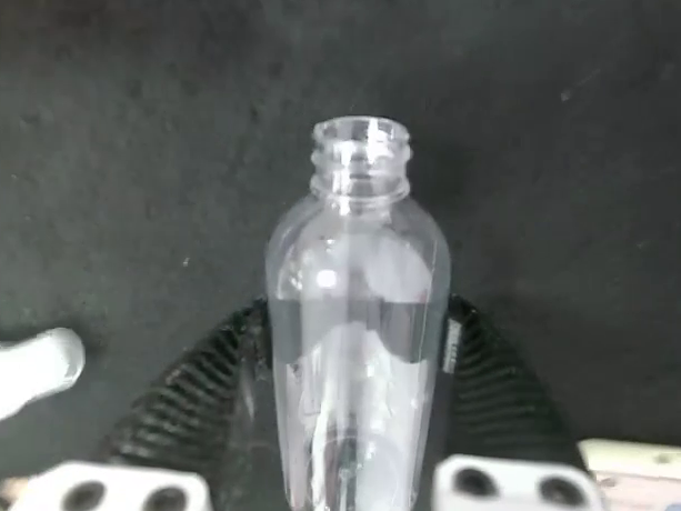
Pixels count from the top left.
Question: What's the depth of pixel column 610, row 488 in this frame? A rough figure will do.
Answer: 163 millimetres

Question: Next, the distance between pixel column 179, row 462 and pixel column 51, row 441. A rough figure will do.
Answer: 144 millimetres

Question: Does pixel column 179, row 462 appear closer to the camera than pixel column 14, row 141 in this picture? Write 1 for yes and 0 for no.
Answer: 1

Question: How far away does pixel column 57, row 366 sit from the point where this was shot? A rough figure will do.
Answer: 161 millimetres

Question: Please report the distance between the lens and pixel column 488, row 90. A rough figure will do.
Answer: 112 millimetres

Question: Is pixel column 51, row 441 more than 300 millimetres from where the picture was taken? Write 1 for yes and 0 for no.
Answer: 0

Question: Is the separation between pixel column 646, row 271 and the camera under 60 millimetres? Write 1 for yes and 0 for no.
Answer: 0

